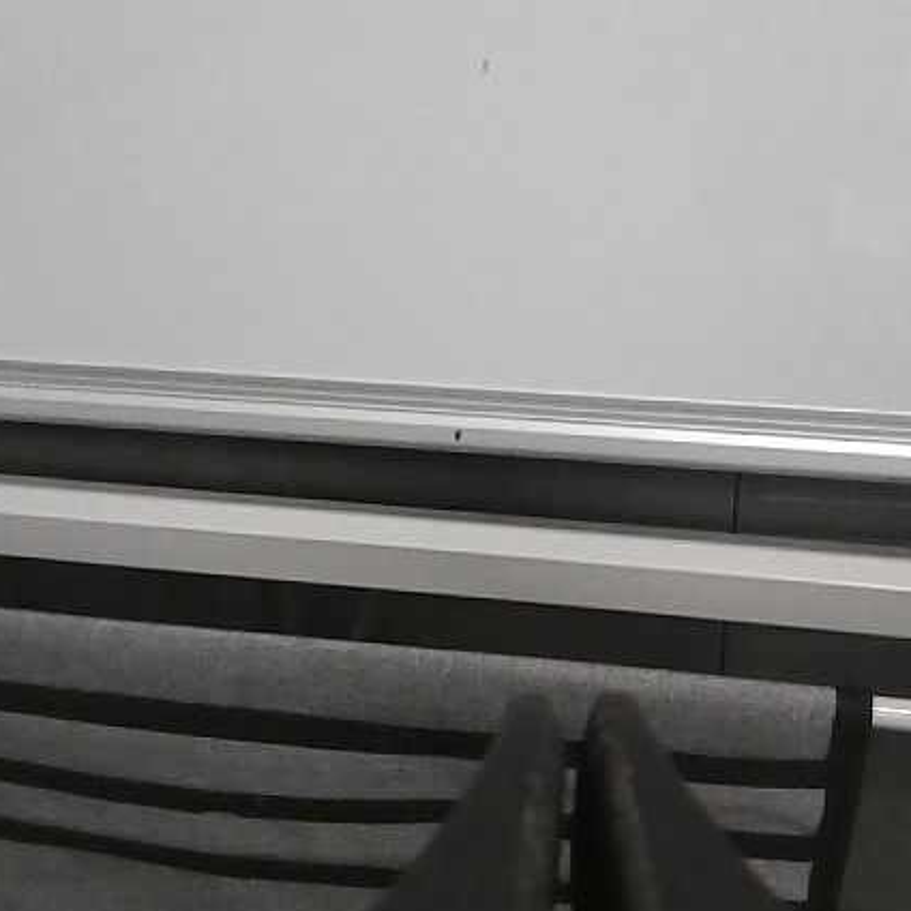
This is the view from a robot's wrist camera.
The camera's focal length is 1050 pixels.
gap fingertips the whiteboard at 571,193 (inches): 6.2
